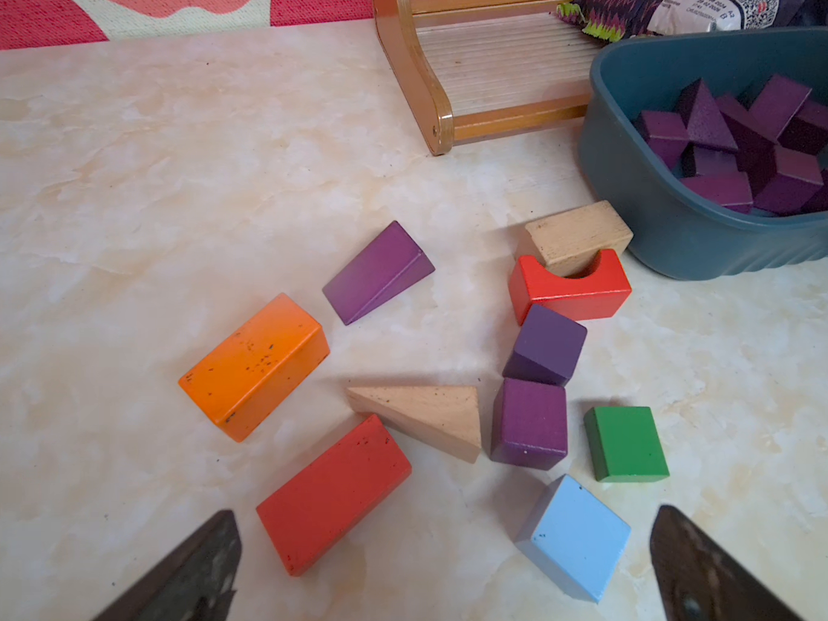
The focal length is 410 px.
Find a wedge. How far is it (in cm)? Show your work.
Position in the image: (377, 270)
Edge pixels: (330, 305), (416, 243)
Span in the image = sqrt((416 - 330)**2 + (305 - 243)**2) = 106 px
Actual span ~ 5.9 cm
Depth = focal length * actual span / span in the image = 410 * 5.9 / 106 = 22.8 cm
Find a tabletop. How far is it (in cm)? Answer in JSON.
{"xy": [56, 191], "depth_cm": 26.8}
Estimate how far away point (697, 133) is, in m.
0.283
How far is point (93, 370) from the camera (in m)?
0.208
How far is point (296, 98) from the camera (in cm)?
33.4
